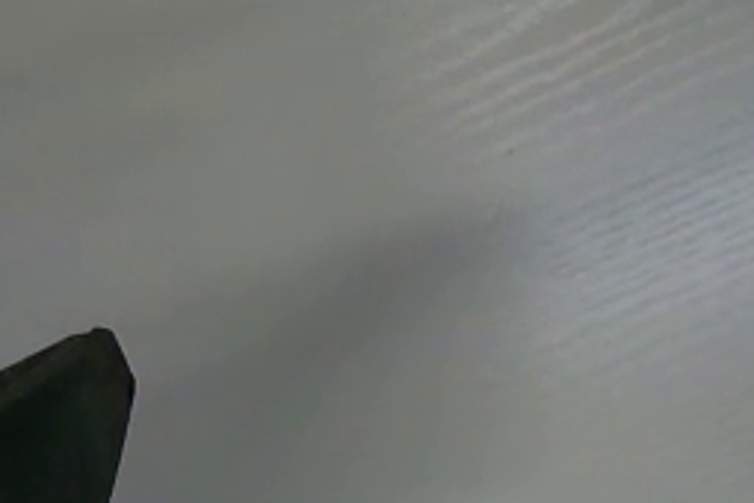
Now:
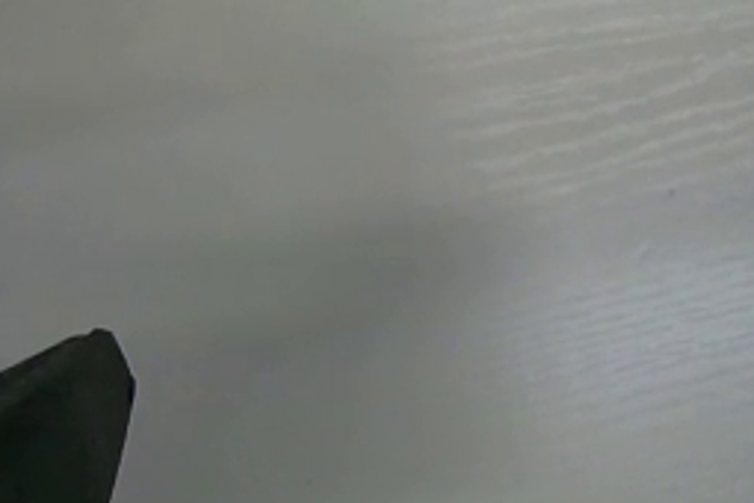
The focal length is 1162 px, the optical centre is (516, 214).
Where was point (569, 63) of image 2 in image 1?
[373, 35]
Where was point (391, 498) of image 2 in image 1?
out of view
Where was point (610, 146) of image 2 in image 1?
[435, 113]
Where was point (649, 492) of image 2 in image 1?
[549, 454]
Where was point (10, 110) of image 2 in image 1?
out of view
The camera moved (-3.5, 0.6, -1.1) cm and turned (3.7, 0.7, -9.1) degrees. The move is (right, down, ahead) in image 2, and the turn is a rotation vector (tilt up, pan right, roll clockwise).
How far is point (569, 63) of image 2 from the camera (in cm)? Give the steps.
Match in image 1: (373, 35)
Lens distortion: small
Corrected for the turn = (373, 35) rotated by (-3.7, -0.7, 9.1) degrees = (384, 89)
Parallax in x = 384 - 569 = -185 px
Pixels from centre = 384 - 516 = -132 px
Depth = (focal length * move right - pixels from centre * move ahead) / parallax = (1162 * (-3.5) - (-132) * (-1.1)) / (-185) = (-4067 - 145.2) / (-185) = -4212.2 / (-185) = 22.8 cm
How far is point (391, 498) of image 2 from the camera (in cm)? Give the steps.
Match in image 1: out of view, so can't triangulate
Depth ~ 24.3 cm
